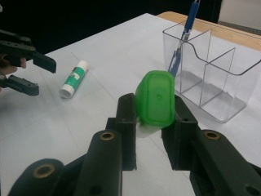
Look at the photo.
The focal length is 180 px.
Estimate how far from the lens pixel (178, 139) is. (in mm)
77 millimetres
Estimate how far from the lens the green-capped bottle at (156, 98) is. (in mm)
83 millimetres
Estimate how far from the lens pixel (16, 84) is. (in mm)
249 millimetres
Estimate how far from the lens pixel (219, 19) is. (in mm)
1759 millimetres
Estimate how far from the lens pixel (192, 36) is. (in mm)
283 millimetres
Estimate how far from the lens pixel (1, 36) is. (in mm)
281 millimetres
